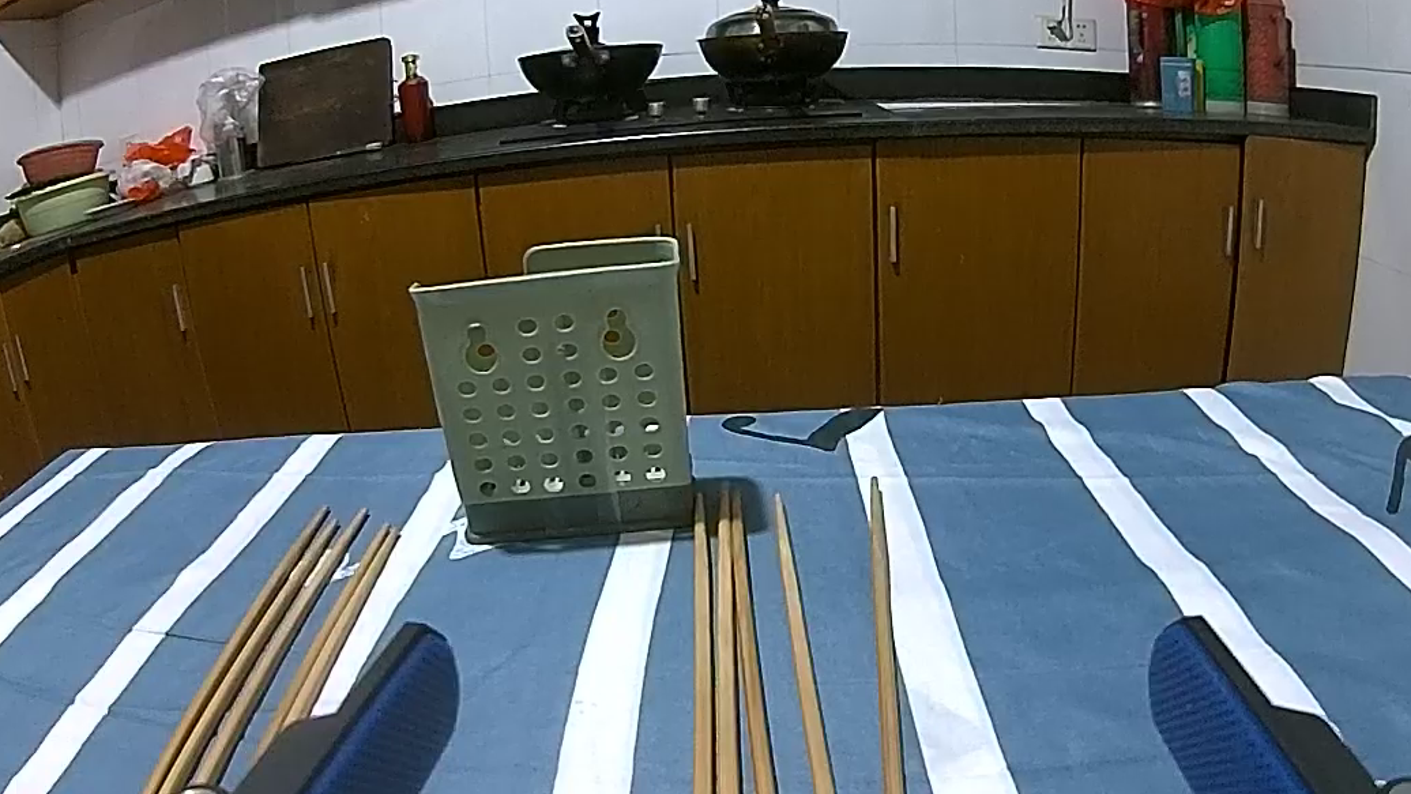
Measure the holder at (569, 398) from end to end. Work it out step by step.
Actual size ≈ 15.9 cm
Opposite edges: (542, 248), (566, 537)
Size in the image = √((566 − 542)² + (537 − 248)²) = 290 px
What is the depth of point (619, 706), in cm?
31.2
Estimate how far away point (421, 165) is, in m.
1.466
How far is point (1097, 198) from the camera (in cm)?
159.1
